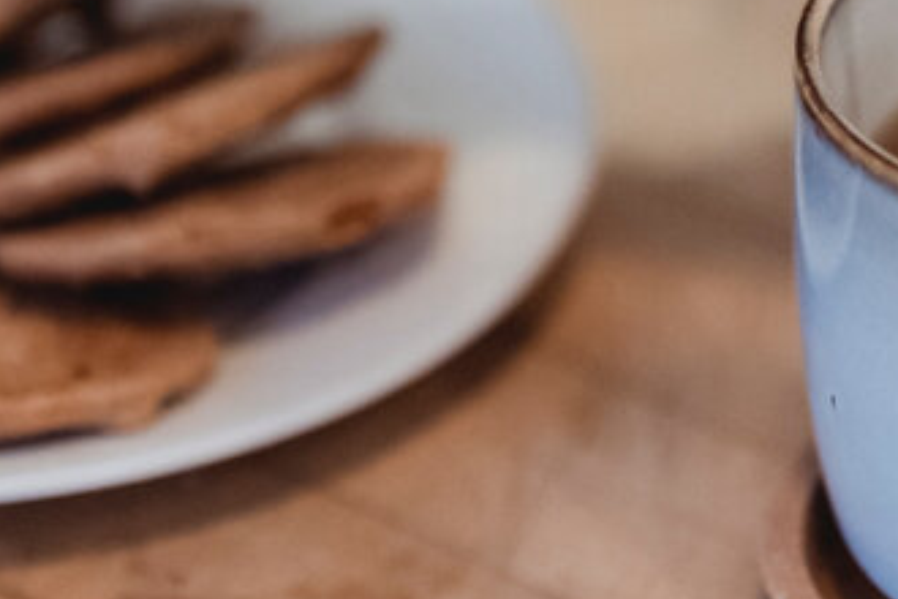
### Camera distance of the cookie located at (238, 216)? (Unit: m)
~0.663 m

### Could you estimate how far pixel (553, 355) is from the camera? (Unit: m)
~0.685 m

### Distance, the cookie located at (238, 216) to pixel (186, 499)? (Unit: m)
~0.041 m

